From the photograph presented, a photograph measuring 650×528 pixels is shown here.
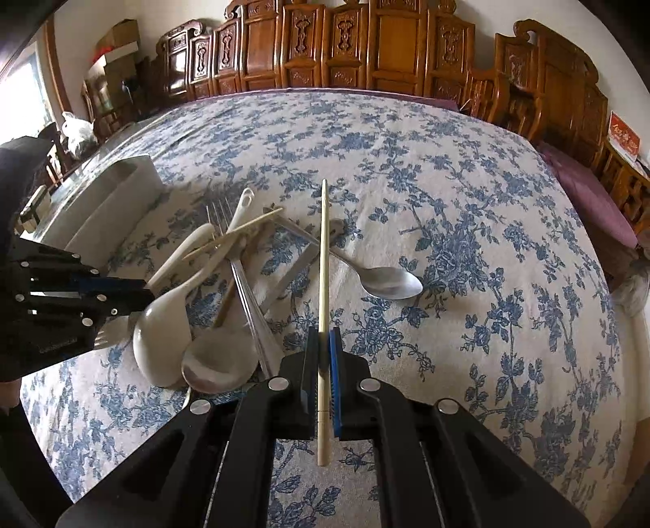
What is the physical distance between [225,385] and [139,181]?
247mm

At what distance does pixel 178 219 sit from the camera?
22.5 cm

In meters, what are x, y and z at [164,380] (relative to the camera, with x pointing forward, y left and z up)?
(0.124, 0.100, -0.067)

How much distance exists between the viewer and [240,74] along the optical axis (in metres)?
1.01

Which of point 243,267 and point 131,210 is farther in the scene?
point 131,210

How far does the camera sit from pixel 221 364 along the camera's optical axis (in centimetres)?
12.9

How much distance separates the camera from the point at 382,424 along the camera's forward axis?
0.06 meters

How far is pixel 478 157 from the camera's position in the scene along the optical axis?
0.924 feet

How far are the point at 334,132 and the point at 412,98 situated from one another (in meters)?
0.79

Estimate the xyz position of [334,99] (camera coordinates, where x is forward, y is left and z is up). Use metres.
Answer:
(0.443, -0.023, 0.375)

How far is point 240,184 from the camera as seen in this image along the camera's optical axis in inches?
9.89

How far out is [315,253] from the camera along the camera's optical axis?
0.19 meters

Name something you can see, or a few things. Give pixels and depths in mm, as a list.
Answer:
- whole desk [467,171]: 256 mm

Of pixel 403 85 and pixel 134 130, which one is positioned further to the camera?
pixel 403 85

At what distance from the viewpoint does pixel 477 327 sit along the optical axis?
0.467 ft

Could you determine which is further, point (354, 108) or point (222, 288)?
point (354, 108)

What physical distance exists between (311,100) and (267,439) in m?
0.57

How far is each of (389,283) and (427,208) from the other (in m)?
0.10
